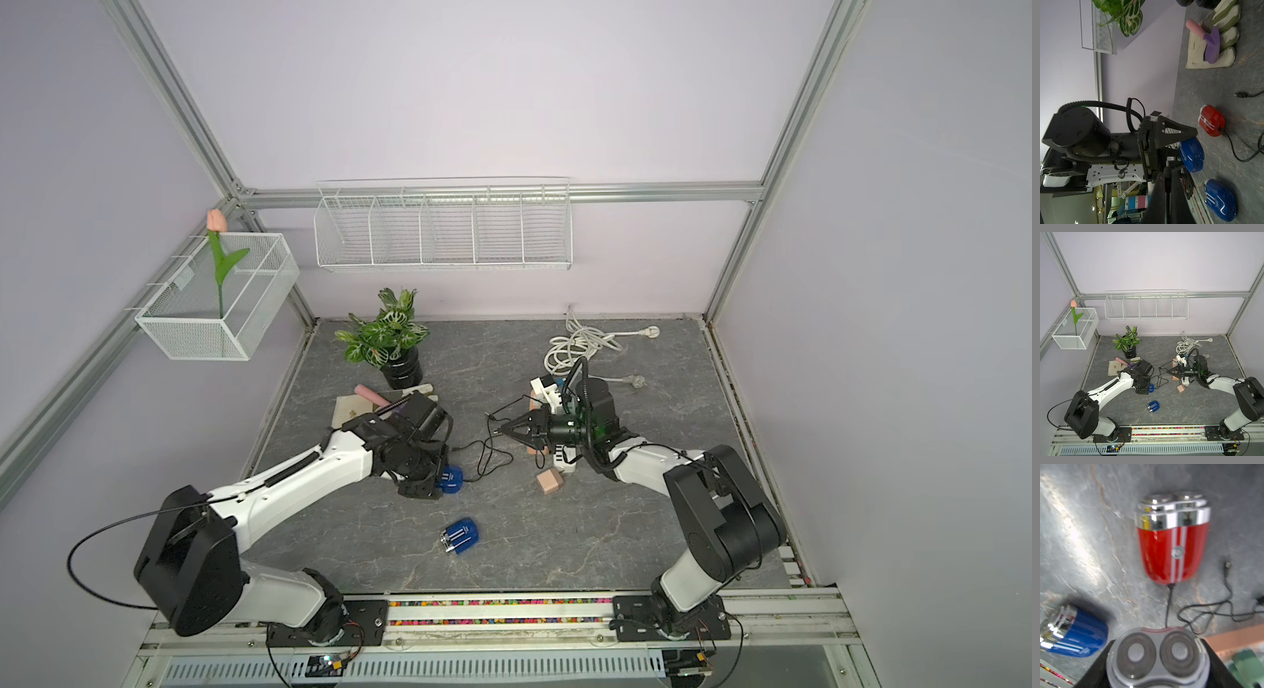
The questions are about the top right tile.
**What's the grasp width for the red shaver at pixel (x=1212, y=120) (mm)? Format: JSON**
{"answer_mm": 62}

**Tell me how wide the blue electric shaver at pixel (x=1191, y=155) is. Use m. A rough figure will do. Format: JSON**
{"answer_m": 0.04}

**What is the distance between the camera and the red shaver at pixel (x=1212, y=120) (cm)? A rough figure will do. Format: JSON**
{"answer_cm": 27}

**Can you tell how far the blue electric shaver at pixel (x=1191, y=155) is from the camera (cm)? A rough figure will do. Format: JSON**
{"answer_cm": 20}

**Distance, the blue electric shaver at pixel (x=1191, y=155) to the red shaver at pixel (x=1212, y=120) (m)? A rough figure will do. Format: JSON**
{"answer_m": 0.10}

